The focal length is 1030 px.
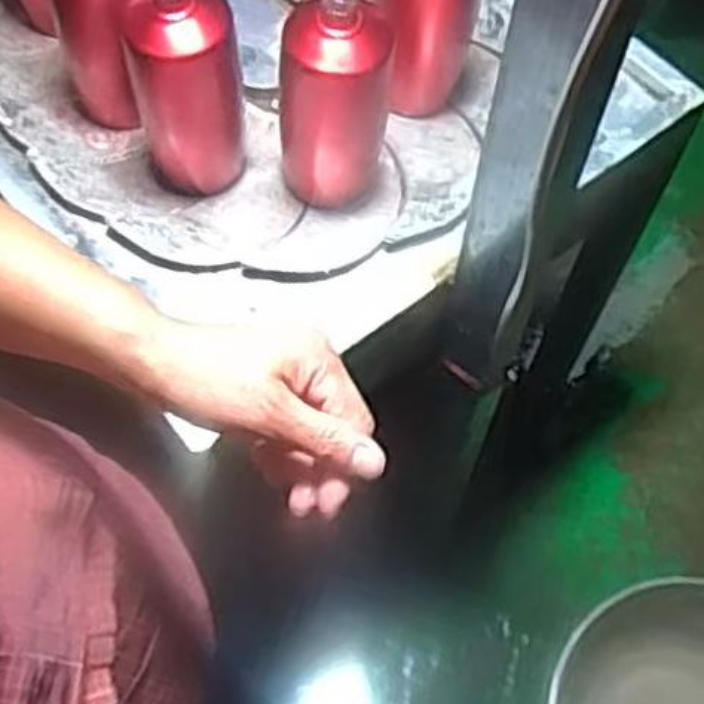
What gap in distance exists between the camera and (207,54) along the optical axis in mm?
715

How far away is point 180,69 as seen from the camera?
72.1cm

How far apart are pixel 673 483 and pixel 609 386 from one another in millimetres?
163

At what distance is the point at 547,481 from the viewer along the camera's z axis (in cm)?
152.7

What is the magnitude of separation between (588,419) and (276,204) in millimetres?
840

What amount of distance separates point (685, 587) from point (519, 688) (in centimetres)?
24.8

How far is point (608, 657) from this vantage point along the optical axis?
129.9 cm

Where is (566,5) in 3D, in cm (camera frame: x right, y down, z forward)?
(11.0, -17.7, 51.9)

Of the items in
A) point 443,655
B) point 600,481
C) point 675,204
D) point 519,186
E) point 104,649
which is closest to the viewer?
point 104,649

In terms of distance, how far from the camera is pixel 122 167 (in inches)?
33.36

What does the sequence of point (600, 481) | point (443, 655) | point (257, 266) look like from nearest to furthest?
point (257, 266)
point (443, 655)
point (600, 481)

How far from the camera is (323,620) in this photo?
139.1 cm

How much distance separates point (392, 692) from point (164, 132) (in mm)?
843

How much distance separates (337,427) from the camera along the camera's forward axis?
48.1 cm

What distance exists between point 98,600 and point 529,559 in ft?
3.348

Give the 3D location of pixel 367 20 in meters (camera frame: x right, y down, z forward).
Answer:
(0.011, -0.237, 0.721)

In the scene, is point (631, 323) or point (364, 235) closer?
point (364, 235)

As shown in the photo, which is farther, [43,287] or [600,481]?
[600,481]

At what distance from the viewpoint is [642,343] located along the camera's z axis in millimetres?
1576

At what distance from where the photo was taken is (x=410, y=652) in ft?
4.504

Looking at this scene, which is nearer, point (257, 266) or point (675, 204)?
point (257, 266)

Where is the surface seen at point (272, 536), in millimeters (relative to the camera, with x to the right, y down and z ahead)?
(-109, 252, 1440)

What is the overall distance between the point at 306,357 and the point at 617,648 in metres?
0.952
